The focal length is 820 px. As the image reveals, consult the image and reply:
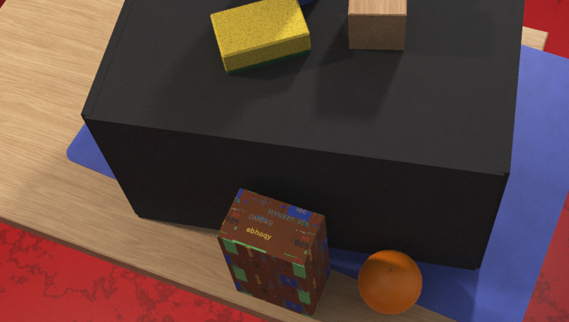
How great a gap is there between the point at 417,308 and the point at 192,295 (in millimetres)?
961

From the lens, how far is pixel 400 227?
2.967 ft

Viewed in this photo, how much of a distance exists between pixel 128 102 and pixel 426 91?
0.30m

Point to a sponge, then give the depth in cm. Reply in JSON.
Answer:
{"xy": [261, 33], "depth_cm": 82.7}

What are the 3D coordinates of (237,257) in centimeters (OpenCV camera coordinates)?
(-5.0, 10.3, 87.4)

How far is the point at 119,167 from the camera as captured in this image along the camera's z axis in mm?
919

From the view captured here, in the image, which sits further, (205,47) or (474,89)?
(205,47)

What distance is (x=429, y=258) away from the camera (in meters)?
0.96

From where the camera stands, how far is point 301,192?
0.88 metres

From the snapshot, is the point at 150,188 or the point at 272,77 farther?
the point at 150,188

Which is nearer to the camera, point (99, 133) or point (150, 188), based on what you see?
point (99, 133)

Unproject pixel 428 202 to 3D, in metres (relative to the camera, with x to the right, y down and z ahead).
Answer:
(0.147, 0.043, 0.840)

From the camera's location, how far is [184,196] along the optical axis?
3.125ft

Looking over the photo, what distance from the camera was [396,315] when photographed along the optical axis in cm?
94.7

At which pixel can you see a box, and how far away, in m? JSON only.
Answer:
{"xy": [276, 251], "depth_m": 0.828}

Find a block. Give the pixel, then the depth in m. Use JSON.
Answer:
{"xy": [377, 10], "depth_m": 0.799}

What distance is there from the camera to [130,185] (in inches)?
37.68

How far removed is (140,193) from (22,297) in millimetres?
1026

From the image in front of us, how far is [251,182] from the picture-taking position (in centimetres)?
88.4

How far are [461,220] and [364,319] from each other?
0.18 meters
